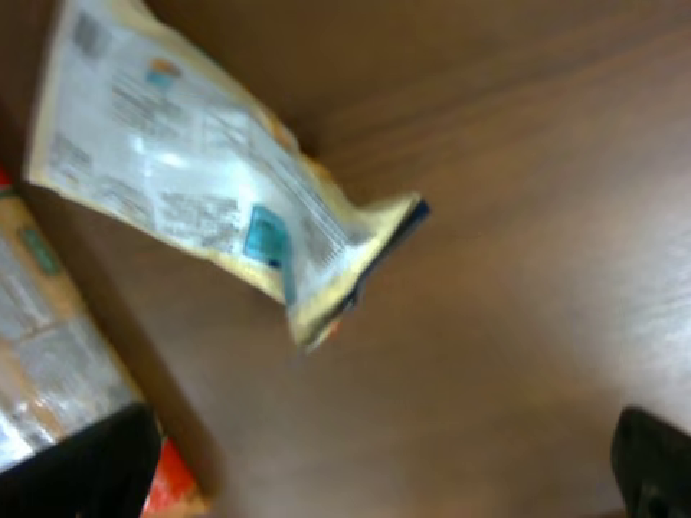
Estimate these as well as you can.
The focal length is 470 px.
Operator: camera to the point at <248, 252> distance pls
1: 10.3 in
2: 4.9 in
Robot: 1
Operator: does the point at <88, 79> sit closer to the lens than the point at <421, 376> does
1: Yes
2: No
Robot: 1
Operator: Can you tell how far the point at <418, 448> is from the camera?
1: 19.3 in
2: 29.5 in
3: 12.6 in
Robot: 3
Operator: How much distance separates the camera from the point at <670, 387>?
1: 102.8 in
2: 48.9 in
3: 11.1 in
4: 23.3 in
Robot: 3
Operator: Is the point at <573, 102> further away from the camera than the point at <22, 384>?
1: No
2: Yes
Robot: 1
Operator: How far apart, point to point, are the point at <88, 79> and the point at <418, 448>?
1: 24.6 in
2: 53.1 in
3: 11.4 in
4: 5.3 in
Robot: 3
